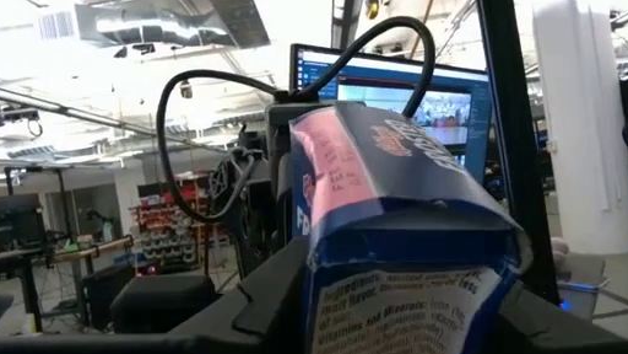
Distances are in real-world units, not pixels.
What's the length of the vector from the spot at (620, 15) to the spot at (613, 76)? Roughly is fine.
1.0 m.
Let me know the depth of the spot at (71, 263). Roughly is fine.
4.4 m.
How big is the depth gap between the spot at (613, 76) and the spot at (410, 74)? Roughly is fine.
2.7 m.
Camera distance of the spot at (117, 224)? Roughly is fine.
4.8 m.
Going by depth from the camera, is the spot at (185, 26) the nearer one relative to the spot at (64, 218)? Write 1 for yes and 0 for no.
1
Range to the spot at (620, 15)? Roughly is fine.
4.2 m.
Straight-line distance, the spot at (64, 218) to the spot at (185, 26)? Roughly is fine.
2.6 m.
